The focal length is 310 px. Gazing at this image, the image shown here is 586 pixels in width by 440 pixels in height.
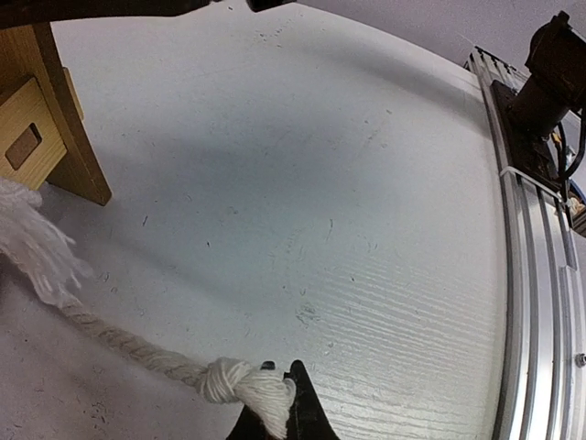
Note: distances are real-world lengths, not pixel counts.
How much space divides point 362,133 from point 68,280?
0.244m

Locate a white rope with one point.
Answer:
[119,335]

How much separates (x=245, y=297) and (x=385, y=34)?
42.9 centimetres

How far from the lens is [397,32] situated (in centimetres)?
42.9

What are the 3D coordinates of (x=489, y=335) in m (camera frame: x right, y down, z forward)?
(0.138, 0.082, 0.170)

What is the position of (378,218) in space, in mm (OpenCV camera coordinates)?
(64, 2, 208)

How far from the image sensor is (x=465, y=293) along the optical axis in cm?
18.6

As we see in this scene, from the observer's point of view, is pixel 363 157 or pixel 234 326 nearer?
pixel 234 326

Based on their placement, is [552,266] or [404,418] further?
[552,266]

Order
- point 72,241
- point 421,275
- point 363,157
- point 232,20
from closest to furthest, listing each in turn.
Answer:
point 72,241 < point 421,275 < point 363,157 < point 232,20

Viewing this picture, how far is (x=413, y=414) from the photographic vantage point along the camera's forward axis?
0.457 ft

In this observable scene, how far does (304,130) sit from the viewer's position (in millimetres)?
245

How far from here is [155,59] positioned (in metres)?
0.279

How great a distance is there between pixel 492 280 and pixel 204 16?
434mm

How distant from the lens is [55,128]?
12.6 cm

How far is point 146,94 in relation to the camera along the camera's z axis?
246 mm

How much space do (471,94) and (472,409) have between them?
0.369 meters

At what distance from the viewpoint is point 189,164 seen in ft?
0.687
